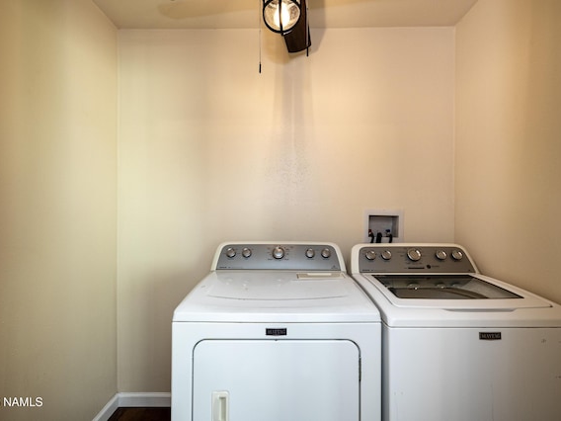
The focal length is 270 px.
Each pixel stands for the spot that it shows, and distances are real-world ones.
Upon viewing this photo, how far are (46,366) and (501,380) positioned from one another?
71.5 inches

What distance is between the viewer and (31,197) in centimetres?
114

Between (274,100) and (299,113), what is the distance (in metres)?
0.19

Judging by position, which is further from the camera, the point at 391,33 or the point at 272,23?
the point at 391,33

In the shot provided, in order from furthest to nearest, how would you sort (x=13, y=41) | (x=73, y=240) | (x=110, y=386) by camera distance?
(x=110, y=386), (x=73, y=240), (x=13, y=41)

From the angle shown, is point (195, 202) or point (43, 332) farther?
point (195, 202)

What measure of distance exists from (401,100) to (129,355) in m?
2.47

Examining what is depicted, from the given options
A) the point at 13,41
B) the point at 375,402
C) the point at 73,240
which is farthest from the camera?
the point at 73,240

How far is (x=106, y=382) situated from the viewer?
166 cm

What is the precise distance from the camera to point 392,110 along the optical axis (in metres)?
1.79

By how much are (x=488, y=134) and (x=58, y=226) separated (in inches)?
88.5

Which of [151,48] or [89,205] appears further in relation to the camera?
[151,48]

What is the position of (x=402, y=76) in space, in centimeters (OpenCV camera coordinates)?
(81, -89, 179)

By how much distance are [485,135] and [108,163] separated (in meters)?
2.22

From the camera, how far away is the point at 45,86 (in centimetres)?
122

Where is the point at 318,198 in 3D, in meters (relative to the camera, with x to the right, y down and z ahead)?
(0.26, -0.08, 1.81)

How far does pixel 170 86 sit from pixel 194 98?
176mm

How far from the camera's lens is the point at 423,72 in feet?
5.86

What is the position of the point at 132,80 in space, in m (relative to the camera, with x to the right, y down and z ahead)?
(-0.98, -0.86, 1.79)

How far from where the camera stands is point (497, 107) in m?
1.39

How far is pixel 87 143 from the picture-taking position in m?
1.49

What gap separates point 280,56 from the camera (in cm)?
180

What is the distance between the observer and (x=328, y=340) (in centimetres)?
90
